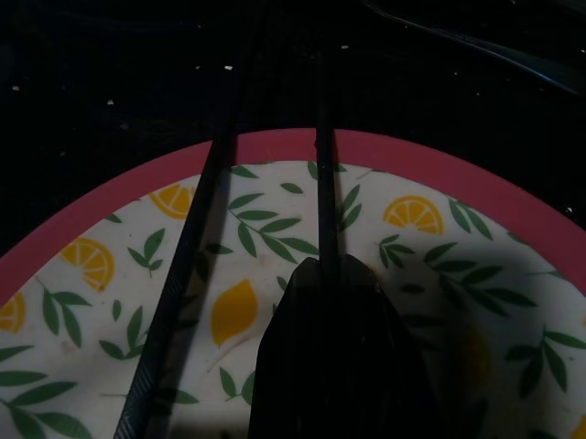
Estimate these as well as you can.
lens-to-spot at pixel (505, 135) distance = 17 centimeters
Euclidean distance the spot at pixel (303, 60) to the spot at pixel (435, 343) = 15 centimeters
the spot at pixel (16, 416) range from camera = 9 centimeters
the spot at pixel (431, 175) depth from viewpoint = 13 centimeters
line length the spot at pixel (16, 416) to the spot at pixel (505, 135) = 20 centimeters
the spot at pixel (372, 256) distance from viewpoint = 12 centimeters
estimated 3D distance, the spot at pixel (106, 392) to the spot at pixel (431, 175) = 12 centimeters
